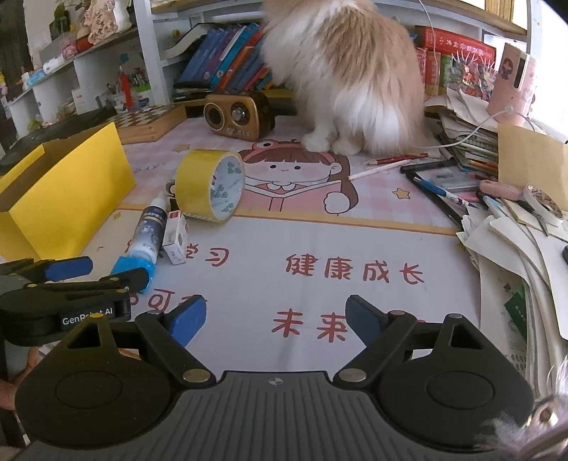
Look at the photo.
* **point [202, 135] camera depth:** 513 mm
* **the tape roll at pixel [209, 184] camera depth:** 249 mm
* **point [334, 146] camera depth:** 406 mm
* **point [212, 181] camera depth:** 249 mm
